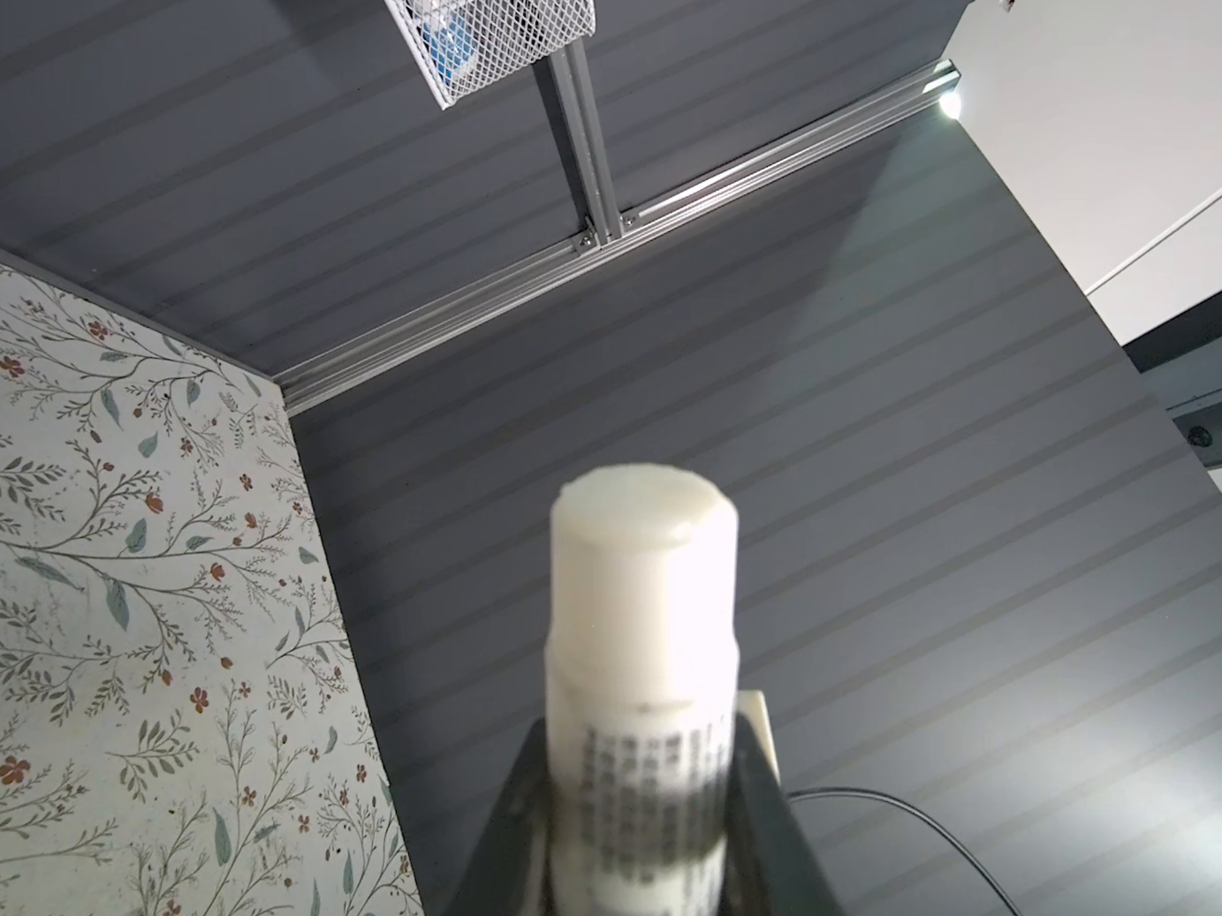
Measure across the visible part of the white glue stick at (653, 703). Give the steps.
Physical size ≈ 2.4 cm
Endpoints: (546, 703), (734, 703)
Apparent size = 734 − 546 = 188 px
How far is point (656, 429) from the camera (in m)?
0.719
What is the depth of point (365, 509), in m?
0.737
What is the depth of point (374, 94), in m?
0.485
